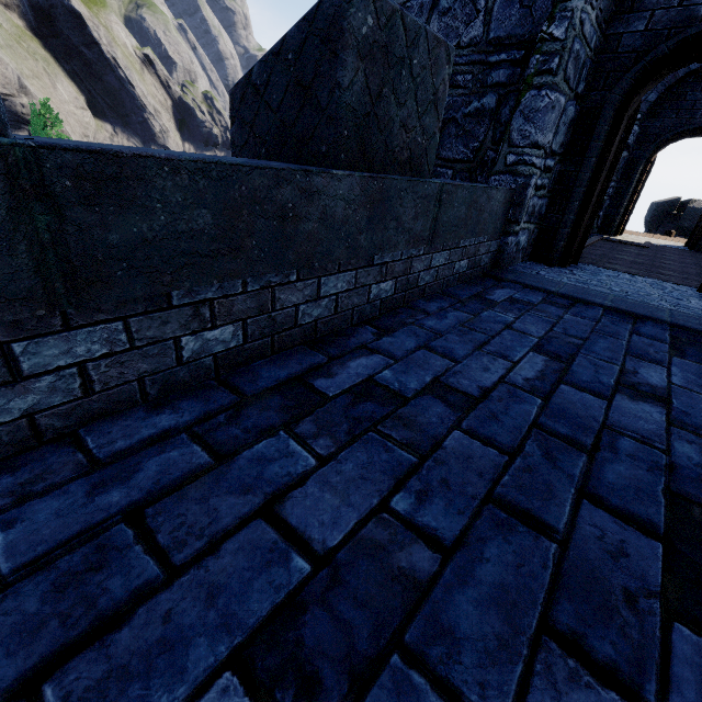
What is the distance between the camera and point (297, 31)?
7.30 ft

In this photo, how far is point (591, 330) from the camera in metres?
3.25

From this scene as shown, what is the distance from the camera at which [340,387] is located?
6.42 feet

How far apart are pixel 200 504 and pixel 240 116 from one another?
9.46 ft

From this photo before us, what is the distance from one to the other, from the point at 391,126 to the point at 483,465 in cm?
244

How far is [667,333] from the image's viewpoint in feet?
10.8

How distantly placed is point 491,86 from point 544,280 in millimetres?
2490

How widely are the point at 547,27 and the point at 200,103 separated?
91.5 m

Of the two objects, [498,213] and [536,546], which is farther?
[498,213]

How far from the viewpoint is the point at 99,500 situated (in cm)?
118

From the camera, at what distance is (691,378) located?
2523 mm

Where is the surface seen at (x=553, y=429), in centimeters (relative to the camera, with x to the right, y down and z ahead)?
(105, 41, 183)

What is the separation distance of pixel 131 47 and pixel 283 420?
95.9 meters

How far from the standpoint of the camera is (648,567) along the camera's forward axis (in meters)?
1.19

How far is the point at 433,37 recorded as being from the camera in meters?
2.60

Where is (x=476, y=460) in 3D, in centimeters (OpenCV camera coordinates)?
(56, 48, 156)

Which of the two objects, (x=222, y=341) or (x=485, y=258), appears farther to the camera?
(x=485, y=258)

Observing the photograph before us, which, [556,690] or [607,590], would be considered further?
[607,590]

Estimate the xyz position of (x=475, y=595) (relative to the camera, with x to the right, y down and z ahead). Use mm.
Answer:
(370, 725, 1042)

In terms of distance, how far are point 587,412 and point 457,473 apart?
104 cm

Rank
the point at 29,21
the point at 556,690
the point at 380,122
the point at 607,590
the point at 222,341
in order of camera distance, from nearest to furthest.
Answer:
the point at 556,690 < the point at 607,590 < the point at 222,341 < the point at 380,122 < the point at 29,21

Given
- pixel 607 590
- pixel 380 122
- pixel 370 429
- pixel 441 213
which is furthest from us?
pixel 441 213

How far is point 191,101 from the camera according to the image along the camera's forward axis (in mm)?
73188
